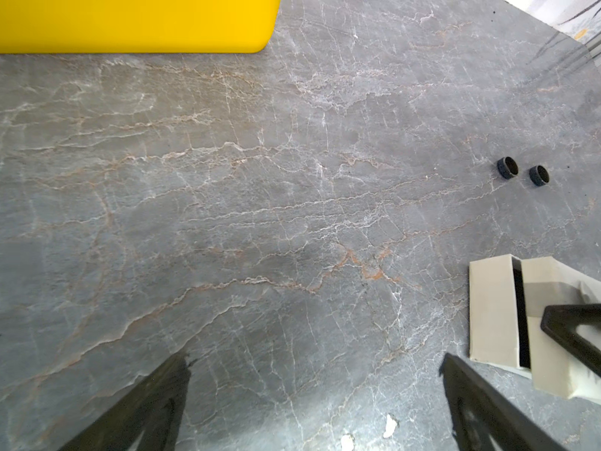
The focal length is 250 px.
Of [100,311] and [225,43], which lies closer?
[100,311]

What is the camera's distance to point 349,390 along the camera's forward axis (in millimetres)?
147

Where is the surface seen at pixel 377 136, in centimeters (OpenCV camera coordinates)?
(6.6, -7.1, 20.9)

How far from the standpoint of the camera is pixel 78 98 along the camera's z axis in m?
0.14

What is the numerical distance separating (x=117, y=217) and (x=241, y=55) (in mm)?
134

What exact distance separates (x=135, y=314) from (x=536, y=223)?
35.5 cm

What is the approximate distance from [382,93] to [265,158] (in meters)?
0.13

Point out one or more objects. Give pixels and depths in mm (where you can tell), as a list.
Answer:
- rings (508, 168)
- veined grey worktop (260, 234): 155 mm

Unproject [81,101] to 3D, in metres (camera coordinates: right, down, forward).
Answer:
(-0.118, -0.063, 0.143)

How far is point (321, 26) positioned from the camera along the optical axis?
22.2 cm

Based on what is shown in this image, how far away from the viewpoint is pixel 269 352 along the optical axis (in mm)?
139

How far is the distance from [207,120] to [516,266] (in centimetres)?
23.3

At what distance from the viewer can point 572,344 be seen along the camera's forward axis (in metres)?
0.13

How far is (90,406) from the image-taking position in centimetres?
11.2

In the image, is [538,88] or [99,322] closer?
[99,322]

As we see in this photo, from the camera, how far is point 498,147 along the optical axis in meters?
0.27

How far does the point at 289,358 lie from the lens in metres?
0.14

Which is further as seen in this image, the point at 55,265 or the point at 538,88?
the point at 538,88
